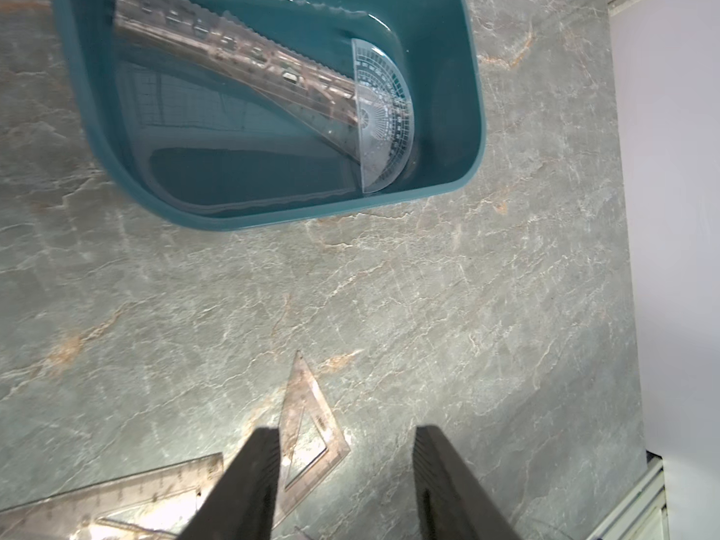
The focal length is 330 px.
Q1. Is the straight ruler located at <234, 50> nearer the camera than the half-round protractor located at <384, 115> is?
A1. Yes

Q2. What is the Euclidean distance between the straight ruler located at <234, 50> and the half-round protractor located at <384, 115>? A rough figure will do.
A2. 120 mm

Q3. Estimate the real-world distance between the spot at <559, 98> and the spot at <605, 149>. A rough figure will do.
A3. 128 mm

Q4. Identify whichever of the spot at <94, 427> and the spot at <329, 515> lies farther from the camera.
A4. The spot at <329, 515>

Q5. How far does the spot at <704, 52> sit from the spot at <329, 515>? A rough figure will do.
A5. 694 mm

Q6. Distance of the spot at <704, 52> from the lens? A rough figure will do.
A6. 463 mm

